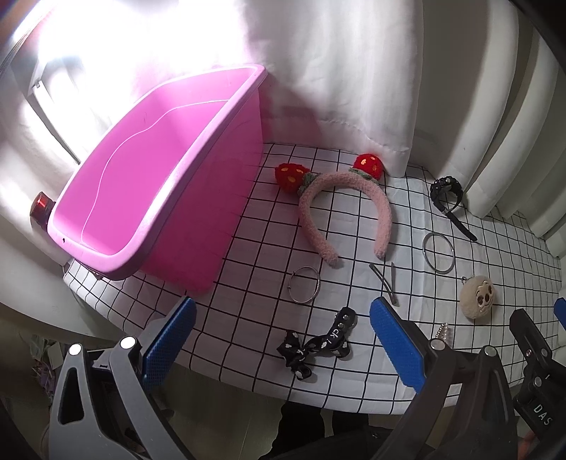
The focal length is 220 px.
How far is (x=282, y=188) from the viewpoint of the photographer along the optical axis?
0.355 metres

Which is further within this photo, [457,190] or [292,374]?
[457,190]

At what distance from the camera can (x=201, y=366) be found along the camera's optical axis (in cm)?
24.4

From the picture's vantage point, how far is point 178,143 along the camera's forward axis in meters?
0.413

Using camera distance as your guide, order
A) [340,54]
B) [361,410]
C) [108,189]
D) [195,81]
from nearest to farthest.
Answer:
[361,410] → [340,54] → [108,189] → [195,81]

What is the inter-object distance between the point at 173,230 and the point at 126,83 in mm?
338

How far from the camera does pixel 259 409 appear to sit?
705 mm

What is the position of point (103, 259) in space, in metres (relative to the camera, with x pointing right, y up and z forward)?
(-0.139, -0.017, 0.125)

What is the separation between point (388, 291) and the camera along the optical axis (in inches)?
10.90

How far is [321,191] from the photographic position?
36.5cm

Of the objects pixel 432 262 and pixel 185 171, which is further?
pixel 432 262

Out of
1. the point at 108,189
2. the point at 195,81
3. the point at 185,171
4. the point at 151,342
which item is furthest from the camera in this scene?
the point at 195,81

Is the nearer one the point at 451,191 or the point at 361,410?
the point at 361,410

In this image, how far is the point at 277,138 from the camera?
426 millimetres

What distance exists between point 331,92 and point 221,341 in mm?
436

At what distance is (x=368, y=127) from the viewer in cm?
31.7

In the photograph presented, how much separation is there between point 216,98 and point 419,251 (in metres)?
0.443

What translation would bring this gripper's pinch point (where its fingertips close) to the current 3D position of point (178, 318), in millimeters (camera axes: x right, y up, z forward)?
(-48, -2, -44)

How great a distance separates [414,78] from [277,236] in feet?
1.013

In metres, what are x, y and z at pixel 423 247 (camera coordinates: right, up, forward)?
(0.223, -0.017, 0.295)

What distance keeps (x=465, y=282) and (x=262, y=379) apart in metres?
0.346

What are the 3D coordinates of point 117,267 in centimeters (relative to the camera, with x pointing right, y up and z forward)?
(-11.9, -2.2, 12.1)

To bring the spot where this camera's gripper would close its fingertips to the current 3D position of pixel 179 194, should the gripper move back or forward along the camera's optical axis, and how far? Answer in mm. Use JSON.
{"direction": "forward", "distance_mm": 24}

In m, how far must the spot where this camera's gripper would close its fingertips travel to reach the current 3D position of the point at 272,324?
0.165

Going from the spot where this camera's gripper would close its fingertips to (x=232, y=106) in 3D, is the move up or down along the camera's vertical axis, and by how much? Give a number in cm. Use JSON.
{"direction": "up", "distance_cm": 17.4}

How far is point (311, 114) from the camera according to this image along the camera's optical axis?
36.4 centimetres

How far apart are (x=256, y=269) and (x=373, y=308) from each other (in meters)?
0.226
